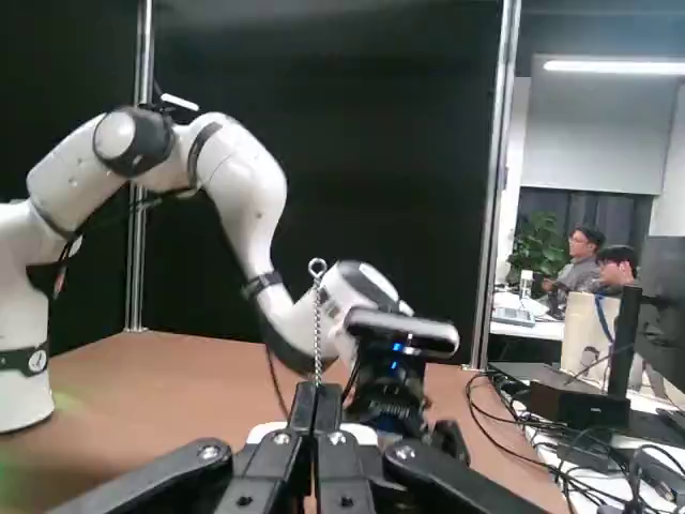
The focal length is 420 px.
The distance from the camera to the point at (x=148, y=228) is 56.4 inches.
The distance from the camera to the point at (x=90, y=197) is 25.7 inches.
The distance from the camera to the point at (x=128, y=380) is 39.7 inches.
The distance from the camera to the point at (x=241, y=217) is 22.3 inches.
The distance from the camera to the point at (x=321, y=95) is 51.6 inches.
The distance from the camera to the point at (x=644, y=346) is 39.9 inches.
